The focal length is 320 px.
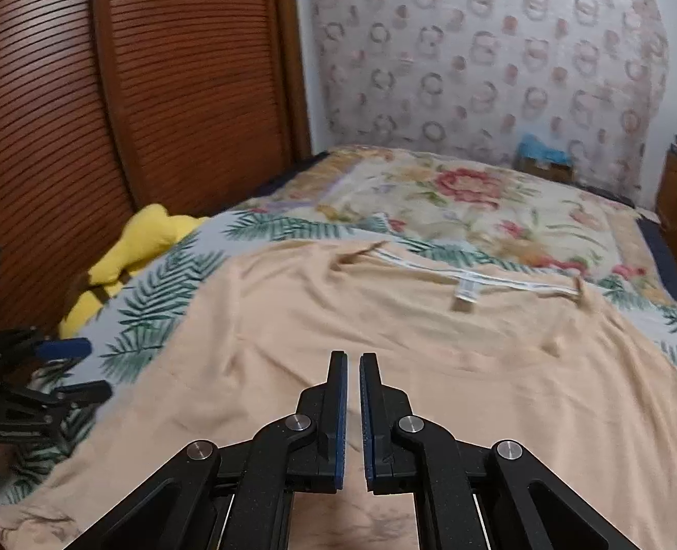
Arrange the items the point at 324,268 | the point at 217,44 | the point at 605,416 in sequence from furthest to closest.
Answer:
the point at 217,44
the point at 324,268
the point at 605,416

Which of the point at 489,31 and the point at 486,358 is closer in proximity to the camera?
the point at 486,358

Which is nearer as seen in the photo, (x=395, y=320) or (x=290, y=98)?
(x=395, y=320)

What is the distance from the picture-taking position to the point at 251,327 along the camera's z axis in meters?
0.226

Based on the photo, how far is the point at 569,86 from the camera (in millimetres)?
1195

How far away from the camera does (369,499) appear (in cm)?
12.7

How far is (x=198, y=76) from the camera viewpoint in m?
0.753

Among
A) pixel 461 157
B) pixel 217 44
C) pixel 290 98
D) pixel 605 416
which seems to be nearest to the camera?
pixel 605 416

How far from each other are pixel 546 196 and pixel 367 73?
55.32 inches

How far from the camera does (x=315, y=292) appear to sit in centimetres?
24.8

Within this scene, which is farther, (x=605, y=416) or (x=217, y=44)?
(x=217, y=44)

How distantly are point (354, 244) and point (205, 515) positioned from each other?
0.261 meters

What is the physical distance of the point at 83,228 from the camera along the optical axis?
606 mm

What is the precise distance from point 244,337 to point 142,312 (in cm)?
13.2

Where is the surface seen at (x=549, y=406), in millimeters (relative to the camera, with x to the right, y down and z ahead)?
(124, 78, 146)

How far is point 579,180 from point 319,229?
1.916m

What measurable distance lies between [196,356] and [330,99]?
2175mm

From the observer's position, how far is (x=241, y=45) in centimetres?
84.4

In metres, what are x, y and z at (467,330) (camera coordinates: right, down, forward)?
(0.088, 0.038, 0.204)

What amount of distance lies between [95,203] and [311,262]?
0.720 meters

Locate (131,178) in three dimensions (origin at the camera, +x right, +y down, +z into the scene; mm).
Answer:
(-548, -255, 681)

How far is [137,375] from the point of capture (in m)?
0.209

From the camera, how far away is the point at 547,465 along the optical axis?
0.392 ft
